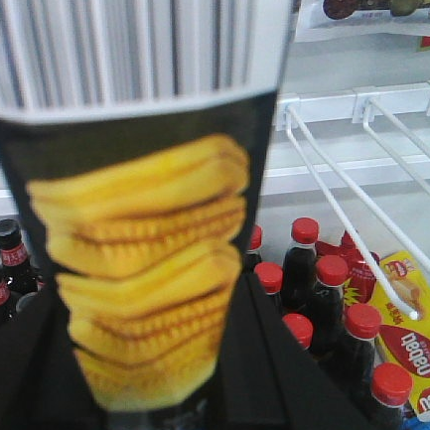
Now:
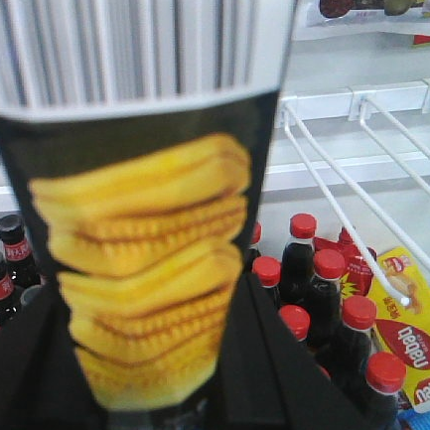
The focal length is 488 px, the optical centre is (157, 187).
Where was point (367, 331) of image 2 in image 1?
[372, 340]
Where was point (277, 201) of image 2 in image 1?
[278, 204]
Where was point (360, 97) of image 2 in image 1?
[364, 99]
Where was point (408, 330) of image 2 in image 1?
[412, 336]
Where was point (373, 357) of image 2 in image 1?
[378, 368]
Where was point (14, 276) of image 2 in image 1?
[10, 282]
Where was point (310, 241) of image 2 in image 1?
[312, 246]
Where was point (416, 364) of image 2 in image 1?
[420, 372]
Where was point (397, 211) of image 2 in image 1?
[400, 214]
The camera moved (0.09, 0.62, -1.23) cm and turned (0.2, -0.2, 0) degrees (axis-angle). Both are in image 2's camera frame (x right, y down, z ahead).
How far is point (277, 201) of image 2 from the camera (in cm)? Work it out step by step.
Match in image 1: (278, 204)
Lens distortion: small
Without the rotation = (278, 204) rotated by (-0.2, 0.2, 0) degrees = (280, 206)
Shift in y = 206 - 201 = 5 px, too small to triangulate
Estimated depth: about 64.8 cm
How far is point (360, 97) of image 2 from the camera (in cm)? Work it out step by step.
Match in image 1: (364, 99)
Lens distortion: small
Without the rotation = (364, 99) rotated by (-0.2, 0.2, 0) degrees = (366, 101)
Shift in x = 366 - 360 = 6 px, too small to triangulate
Estimated depth: about 54.4 cm
